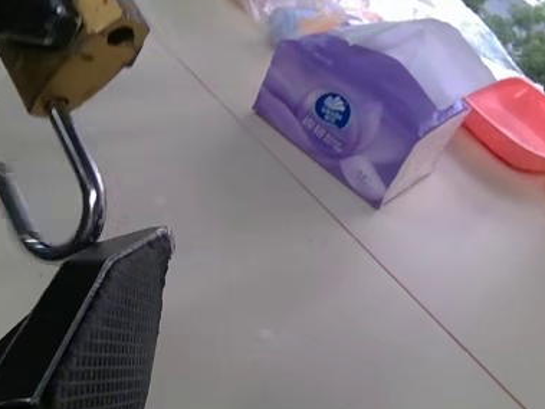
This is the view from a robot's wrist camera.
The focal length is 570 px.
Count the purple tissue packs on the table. There is one purple tissue pack.
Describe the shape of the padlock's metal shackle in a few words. Curved, like a U or hook
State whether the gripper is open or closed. The gripper looks partly open, with its jaws apart around the padlock.
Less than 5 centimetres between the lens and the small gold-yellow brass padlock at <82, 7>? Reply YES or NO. NO
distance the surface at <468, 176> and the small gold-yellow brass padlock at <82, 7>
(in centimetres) 39.2
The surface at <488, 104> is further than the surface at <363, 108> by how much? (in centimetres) 15.6
